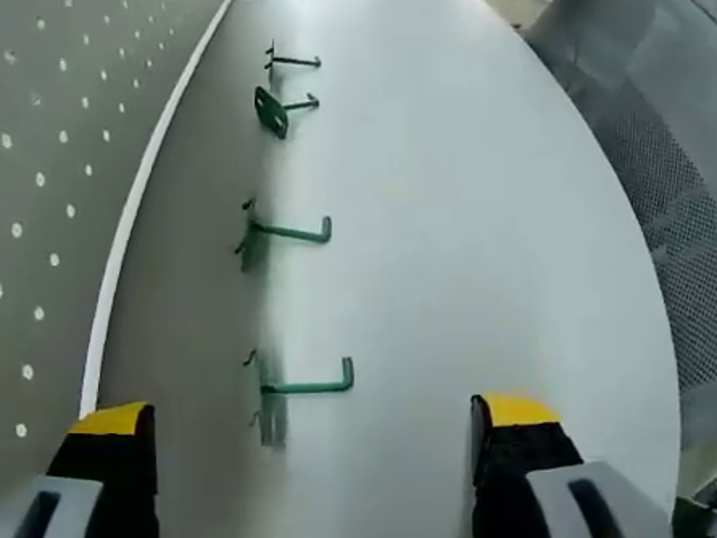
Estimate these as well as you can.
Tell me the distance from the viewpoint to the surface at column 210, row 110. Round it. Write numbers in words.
twenty-one centimetres

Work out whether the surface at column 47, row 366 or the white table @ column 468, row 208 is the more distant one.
the white table @ column 468, row 208

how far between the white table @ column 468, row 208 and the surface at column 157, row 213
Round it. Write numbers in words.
eighteen centimetres

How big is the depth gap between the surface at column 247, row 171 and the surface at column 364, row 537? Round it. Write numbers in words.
eight centimetres

